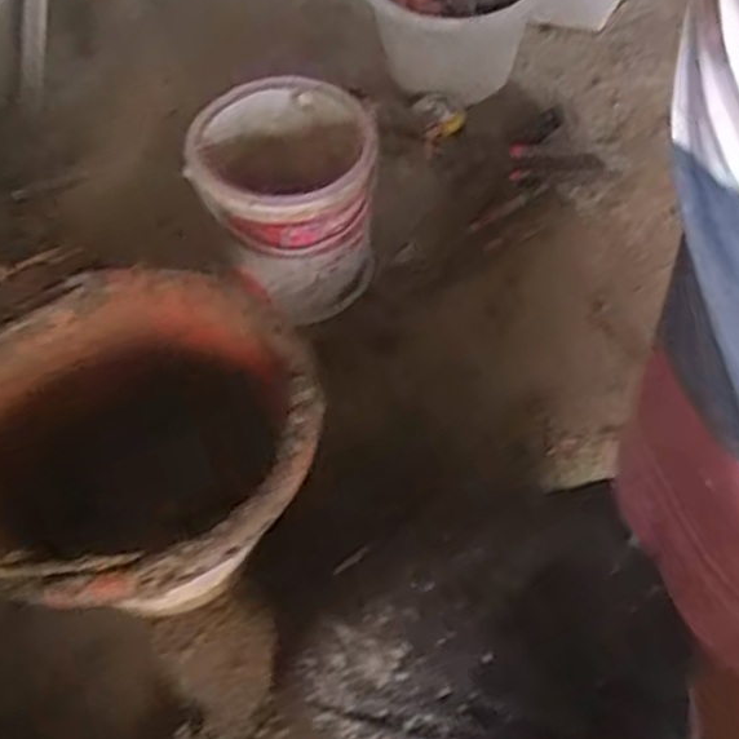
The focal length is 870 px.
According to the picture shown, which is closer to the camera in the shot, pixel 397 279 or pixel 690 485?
pixel 690 485

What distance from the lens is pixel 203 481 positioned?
0.742 meters

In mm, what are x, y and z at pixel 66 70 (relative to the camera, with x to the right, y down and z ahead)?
(-381, -376, 1085)

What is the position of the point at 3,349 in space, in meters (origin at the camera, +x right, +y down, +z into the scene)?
(-0.287, -0.016, 0.680)

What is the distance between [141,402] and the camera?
73.1 cm

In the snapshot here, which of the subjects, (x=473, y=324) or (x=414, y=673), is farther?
(x=473, y=324)

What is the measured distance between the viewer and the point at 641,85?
110.7cm

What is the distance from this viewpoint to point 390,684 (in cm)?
58.3

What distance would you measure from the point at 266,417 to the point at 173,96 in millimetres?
578

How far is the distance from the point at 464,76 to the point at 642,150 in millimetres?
235

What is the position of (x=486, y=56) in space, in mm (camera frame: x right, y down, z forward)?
(139, -373, 1024)

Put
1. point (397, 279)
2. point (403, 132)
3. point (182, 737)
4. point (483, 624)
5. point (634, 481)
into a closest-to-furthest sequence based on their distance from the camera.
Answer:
1. point (634, 481)
2. point (483, 624)
3. point (182, 737)
4. point (397, 279)
5. point (403, 132)

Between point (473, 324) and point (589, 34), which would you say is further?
point (589, 34)

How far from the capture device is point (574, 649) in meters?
0.518

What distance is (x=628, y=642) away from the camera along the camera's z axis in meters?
0.505

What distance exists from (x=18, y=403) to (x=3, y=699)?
0.810 ft

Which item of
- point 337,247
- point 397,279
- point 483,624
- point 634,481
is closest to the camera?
point 634,481

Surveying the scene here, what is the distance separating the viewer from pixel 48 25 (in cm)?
100.9

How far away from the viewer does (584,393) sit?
871 millimetres

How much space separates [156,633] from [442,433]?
315 mm

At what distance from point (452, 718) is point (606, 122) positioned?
773 mm

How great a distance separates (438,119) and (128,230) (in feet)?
1.371

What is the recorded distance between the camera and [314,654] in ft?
2.029
